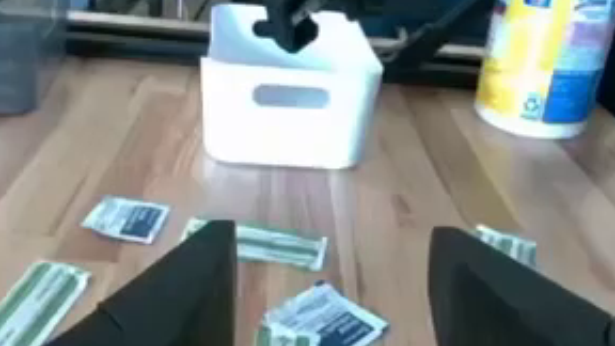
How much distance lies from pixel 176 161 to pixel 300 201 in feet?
0.36

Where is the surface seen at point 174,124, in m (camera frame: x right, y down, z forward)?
(-0.117, -0.042, 0.601)

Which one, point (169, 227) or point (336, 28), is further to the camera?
point (336, 28)

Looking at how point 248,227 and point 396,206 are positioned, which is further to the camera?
point 396,206

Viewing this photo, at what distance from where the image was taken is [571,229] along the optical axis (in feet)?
1.65

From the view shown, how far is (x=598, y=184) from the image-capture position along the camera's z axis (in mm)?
578

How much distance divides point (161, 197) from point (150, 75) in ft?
0.88

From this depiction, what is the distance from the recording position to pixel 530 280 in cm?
8.7

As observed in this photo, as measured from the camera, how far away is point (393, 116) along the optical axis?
679mm

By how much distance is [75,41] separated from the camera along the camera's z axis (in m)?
0.74

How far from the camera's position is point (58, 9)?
2.174 feet

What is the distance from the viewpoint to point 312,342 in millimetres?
361

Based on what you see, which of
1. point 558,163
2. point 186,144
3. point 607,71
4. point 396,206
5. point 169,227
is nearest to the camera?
point 169,227

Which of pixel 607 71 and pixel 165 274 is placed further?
pixel 607 71

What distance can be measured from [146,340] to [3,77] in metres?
0.55

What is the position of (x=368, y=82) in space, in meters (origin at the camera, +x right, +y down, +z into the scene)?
(0.045, -0.068, 0.515)

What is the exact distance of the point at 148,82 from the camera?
2.275ft

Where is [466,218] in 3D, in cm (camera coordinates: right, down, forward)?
(11.3, 3.2, 50.0)

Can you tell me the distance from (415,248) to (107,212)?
204 mm

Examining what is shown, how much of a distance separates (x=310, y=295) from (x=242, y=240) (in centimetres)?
6.9

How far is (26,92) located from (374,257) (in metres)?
0.33

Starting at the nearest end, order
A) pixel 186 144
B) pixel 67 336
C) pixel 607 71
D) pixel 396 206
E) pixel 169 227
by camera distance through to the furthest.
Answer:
pixel 67 336 < pixel 169 227 < pixel 396 206 < pixel 186 144 < pixel 607 71

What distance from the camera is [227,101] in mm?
515
